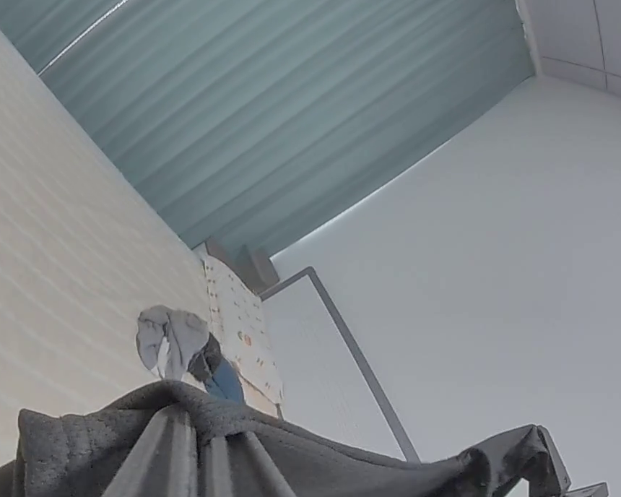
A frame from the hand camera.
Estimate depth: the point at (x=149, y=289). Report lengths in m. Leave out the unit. 1.138
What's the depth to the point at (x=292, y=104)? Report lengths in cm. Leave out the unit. 194.0
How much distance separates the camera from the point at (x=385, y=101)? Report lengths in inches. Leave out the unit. 83.7
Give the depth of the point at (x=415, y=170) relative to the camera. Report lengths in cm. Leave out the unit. 236.3
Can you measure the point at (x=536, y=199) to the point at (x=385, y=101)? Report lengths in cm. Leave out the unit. 96.4
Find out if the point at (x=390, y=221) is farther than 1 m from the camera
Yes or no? yes
